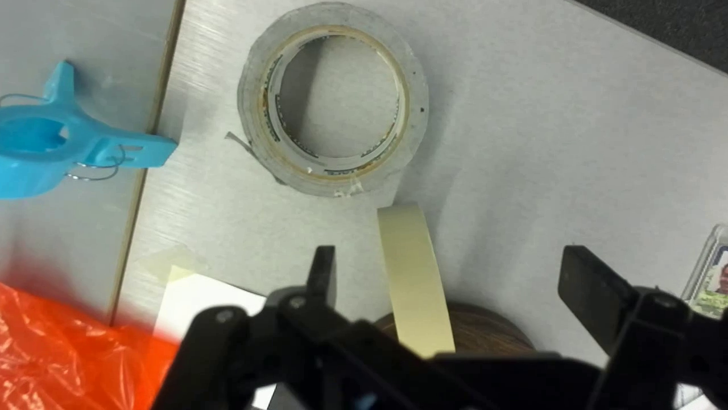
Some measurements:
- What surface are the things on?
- A light grey, smooth surface
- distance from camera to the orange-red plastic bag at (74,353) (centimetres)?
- The orange-red plastic bag at (74,353) sits about 29.9 cm away.
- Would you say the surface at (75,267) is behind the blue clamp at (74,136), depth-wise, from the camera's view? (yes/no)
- Yes.
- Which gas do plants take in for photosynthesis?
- Plants take in carbon dioxide for photosynthesis.
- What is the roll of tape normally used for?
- It is used for sticking or sealing things together.
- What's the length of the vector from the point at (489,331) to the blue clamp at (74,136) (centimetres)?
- Approximately 27.7 cm.
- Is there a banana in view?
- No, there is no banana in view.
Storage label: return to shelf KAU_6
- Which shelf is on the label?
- The label says shelf KAU_6.
